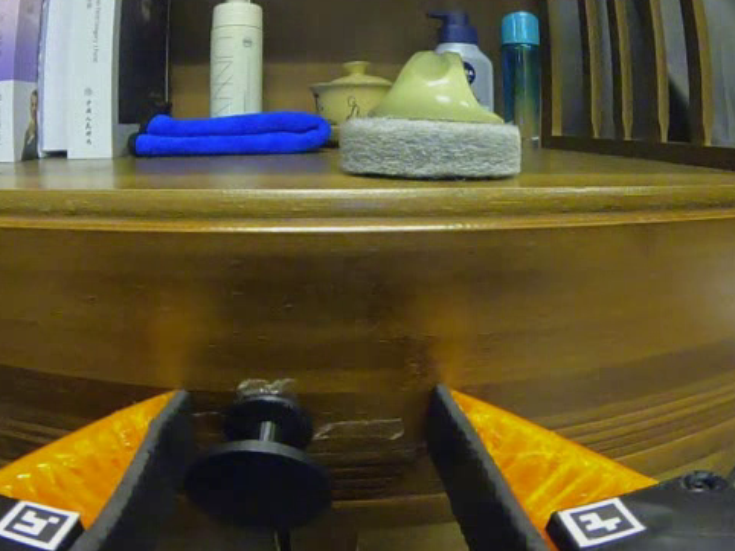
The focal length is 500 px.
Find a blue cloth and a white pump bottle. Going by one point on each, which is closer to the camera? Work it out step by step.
Blue cloth: pixel (263, 121), depth ≈ 34.1 cm
White pump bottle: pixel (235, 14), depth ≈ 37.7 cm
Compare the depths: 34.1 < 37.7
Answer: blue cloth
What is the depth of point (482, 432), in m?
0.12
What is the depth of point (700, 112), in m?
0.25
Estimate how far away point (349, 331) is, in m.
0.14
